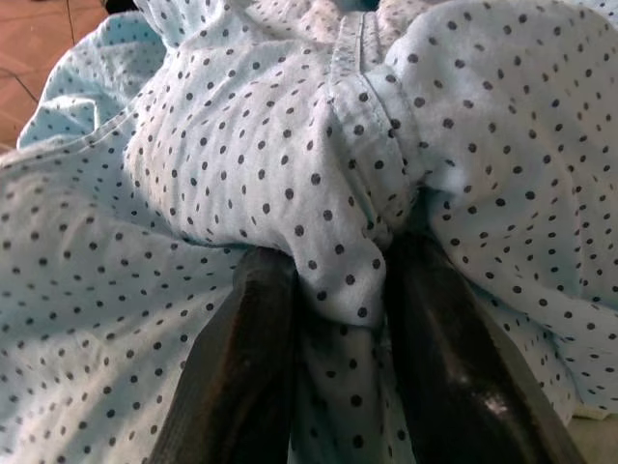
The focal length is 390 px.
### What depth would a depth sensor at the camera report for point (55,421)?
3.8 inches

### What depth would a depth sensor at the camera report for point (478,320)?
2.5 inches

### What depth would a depth sensor at the camera report for point (89,271)?
4.0 inches

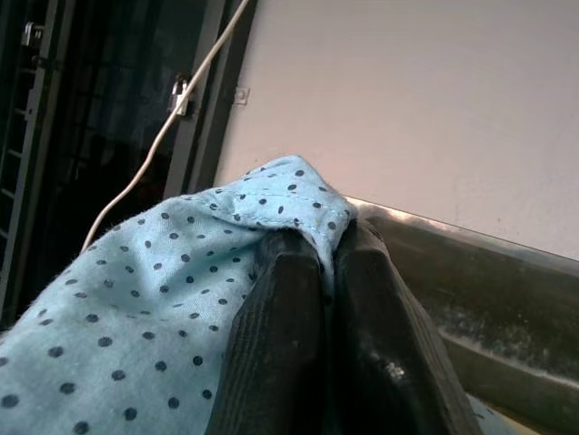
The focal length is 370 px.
### What depth would a depth sensor at the camera report for point (307,57)?
26.3 inches

### What depth would a depth sensor at the camera report for point (14,40)?
36.4 inches

### What depth would a depth sensor at the camera report for point (424,248)?
16.0 inches

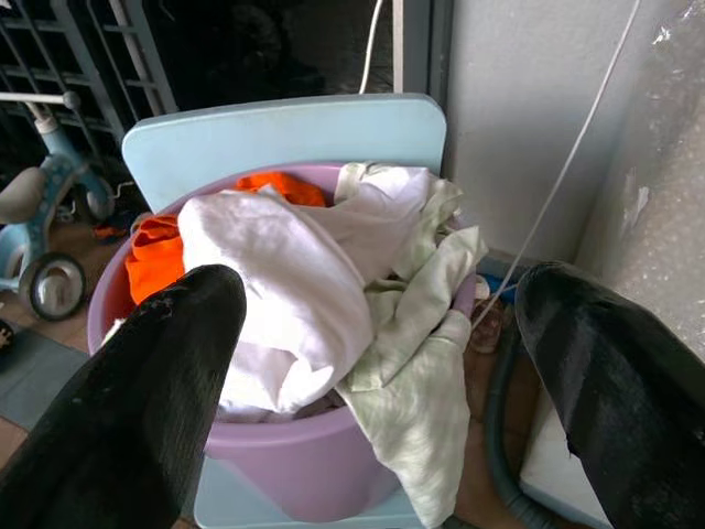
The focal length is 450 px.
### What depth would a depth sensor at the camera report for point (74,28)?
40.8 inches

### What depth would a depth sensor at the camera report for point (676,354)?
2.5 inches

### What depth would a depth sensor at the camera report for point (441,330)?
12.8 inches

